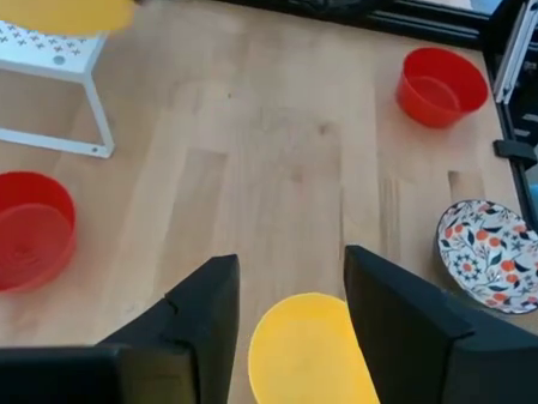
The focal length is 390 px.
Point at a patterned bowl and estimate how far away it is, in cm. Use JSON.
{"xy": [493, 252], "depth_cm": 42.4}
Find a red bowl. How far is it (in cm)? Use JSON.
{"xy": [5, 234], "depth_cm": 38.6}
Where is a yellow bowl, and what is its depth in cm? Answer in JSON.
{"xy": [309, 369], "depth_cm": 35.7}
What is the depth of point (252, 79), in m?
0.535
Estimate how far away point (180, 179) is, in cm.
44.5
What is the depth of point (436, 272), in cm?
42.6
